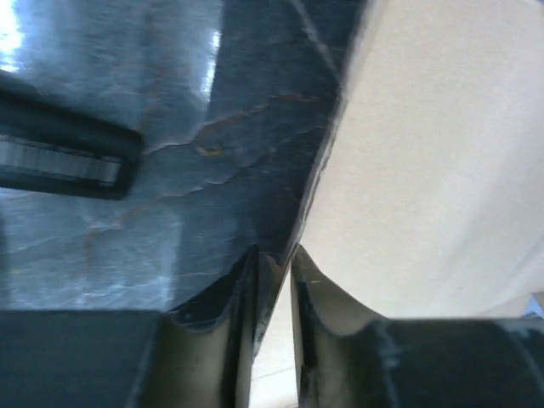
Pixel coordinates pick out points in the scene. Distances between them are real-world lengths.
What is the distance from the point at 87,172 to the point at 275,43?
0.069 m

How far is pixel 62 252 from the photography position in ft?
0.385

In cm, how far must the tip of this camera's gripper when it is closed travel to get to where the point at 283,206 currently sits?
1.9

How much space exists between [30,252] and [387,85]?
14.6 centimetres

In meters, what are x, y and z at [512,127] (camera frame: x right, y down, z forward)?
(0.138, -0.046, 0.192)

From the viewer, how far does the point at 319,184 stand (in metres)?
0.152

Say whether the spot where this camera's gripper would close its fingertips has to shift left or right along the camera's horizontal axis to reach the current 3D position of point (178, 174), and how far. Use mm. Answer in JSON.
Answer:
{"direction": "left", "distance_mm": 33}

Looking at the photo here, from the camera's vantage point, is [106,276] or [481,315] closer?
[106,276]

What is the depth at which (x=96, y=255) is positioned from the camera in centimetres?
12.4

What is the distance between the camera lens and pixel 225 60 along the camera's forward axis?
0.103m

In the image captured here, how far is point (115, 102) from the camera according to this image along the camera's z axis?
0.316ft

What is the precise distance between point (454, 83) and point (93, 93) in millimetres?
147

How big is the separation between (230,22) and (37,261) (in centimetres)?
10.3

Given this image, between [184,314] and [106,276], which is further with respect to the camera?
[106,276]

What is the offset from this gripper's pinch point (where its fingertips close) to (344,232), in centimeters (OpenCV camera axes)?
(3.9, -0.4, 3.2)

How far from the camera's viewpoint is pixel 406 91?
14.1 centimetres

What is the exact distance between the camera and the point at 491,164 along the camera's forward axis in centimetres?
20.7

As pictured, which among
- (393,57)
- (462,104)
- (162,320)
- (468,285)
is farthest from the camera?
(468,285)

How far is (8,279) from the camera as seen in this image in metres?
0.114

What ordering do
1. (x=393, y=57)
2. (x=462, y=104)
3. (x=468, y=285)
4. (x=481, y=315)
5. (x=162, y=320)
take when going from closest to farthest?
(x=162, y=320), (x=393, y=57), (x=462, y=104), (x=468, y=285), (x=481, y=315)

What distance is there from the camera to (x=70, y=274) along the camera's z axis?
0.407 ft

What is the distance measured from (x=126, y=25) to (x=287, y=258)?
0.123 m

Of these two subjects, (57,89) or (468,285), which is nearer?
(57,89)

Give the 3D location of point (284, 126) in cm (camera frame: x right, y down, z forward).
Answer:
(0.3, -3.0, 12.6)

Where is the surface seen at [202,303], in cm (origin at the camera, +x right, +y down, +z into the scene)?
(-1.8, 2.4, 7.9)

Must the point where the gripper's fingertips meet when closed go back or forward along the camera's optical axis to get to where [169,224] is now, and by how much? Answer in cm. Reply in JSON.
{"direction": "back", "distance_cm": 1.9}

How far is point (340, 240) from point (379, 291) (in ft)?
0.274
